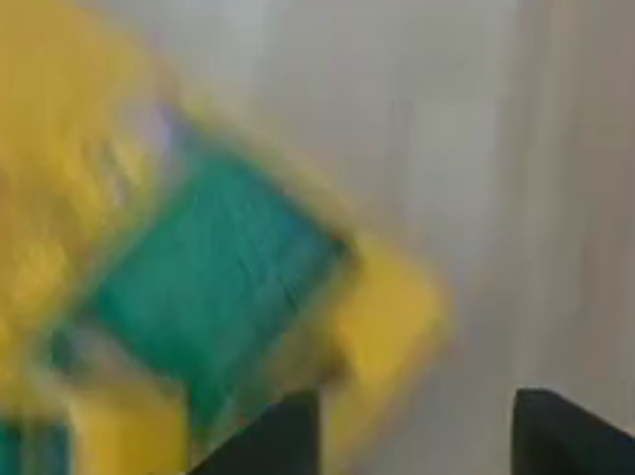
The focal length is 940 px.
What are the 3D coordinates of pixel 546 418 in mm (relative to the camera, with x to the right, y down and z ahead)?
(24, 19, 96)

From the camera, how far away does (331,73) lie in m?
0.17

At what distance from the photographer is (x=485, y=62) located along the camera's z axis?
16.9 cm

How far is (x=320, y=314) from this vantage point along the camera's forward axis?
0.485 ft

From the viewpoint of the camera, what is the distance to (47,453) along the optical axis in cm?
13.3

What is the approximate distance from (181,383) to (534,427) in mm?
66

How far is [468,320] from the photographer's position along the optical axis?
0.16 m

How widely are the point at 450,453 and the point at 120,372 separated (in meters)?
0.06

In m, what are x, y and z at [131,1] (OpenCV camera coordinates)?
(-0.033, -0.042, 0.169)

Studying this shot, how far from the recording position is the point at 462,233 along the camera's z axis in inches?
6.41

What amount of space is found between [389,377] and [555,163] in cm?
5.0

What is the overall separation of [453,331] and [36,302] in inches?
2.70

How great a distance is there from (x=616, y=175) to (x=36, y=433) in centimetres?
10.5

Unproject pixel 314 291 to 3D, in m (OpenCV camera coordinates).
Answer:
(0.000, 0.009, 0.149)

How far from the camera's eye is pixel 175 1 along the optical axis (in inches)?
6.67

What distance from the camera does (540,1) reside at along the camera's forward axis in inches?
6.73

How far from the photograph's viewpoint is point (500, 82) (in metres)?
0.17
